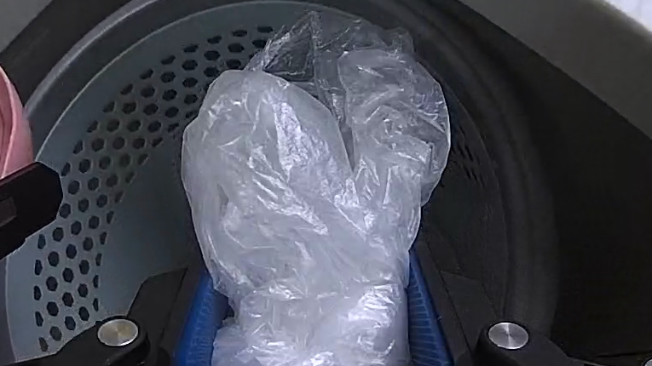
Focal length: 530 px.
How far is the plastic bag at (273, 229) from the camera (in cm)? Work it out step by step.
True size ~ 4.5 cm
Endpoints: (193, 214), (406, 256)
Apparent size = sqrt((406 - 193)**2 + (256 - 214)**2) = 217 px
Distance from the camera = focal length * true size / apparent size = 530 * 4.5 / 217 = 11.0 cm
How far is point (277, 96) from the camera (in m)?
0.114
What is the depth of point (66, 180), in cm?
27.3
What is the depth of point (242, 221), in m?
0.102
